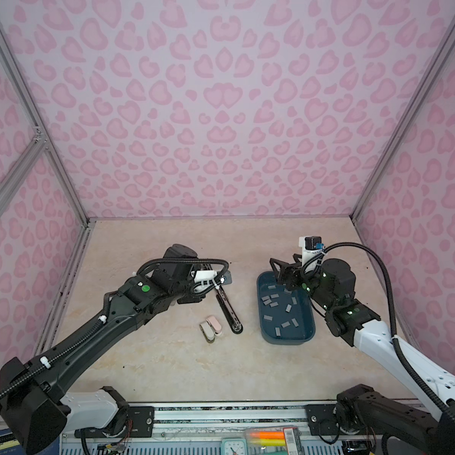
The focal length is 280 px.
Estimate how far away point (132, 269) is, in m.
1.070
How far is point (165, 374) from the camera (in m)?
0.836
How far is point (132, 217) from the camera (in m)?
1.271
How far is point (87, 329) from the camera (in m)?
0.464
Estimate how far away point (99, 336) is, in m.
0.460
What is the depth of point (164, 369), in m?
0.841
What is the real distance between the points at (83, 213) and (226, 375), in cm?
88.1
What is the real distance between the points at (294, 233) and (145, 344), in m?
0.729
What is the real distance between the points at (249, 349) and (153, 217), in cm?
69.6
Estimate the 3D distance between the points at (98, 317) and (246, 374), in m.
0.527
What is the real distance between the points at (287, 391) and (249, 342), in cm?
16.7
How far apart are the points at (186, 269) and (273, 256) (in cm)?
60.3
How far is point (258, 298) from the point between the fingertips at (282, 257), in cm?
18.2
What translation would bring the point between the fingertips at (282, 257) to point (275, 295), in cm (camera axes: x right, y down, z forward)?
2.0, 14.0, 16.9
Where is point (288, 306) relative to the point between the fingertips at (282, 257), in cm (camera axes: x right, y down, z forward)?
6.1, 17.2, 14.9
